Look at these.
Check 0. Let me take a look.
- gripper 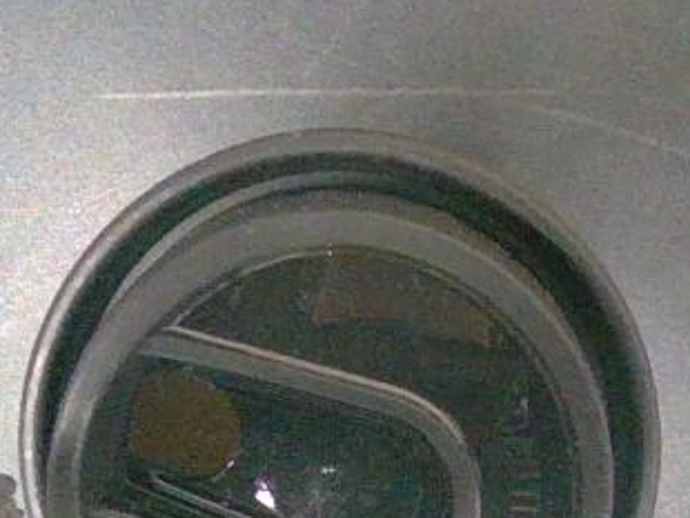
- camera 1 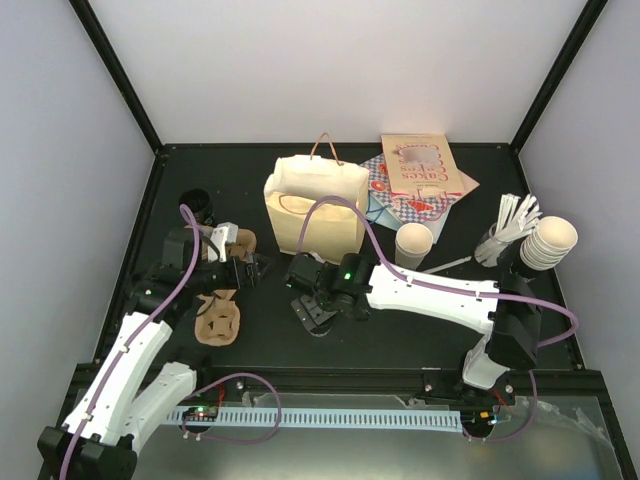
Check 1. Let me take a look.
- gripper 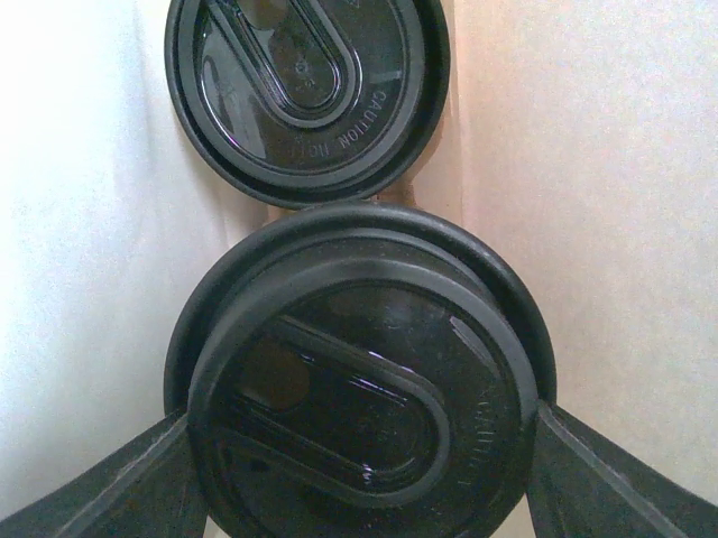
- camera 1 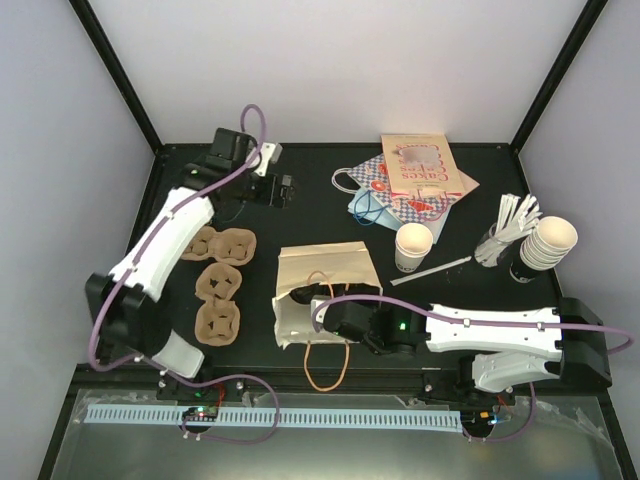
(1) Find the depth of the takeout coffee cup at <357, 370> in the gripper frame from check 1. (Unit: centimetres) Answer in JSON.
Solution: {"estimate_cm": 8.8}
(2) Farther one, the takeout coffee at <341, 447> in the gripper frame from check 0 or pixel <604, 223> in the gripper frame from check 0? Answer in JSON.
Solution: {"estimate": "pixel <604, 223> in the gripper frame from check 0"}
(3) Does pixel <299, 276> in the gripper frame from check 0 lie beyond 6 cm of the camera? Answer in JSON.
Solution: {"estimate": true}
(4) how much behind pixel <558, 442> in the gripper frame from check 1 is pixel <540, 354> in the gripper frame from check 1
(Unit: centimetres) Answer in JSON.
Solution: {"estimate_cm": 2.7}
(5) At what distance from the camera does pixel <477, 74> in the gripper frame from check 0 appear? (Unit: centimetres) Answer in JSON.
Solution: {"estimate_cm": 22.1}
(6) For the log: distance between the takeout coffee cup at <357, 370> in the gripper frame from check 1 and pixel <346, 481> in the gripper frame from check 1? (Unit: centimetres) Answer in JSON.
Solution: {"estimate_cm": 2.4}
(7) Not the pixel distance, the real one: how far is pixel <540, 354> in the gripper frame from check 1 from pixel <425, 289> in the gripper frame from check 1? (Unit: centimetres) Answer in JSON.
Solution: {"estimate_cm": 3.8}
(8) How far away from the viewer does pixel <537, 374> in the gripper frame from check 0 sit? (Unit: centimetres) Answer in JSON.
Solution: {"estimate_cm": 10.6}
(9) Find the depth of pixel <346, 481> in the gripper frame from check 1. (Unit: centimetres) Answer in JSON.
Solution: {"estimate_cm": 9.1}
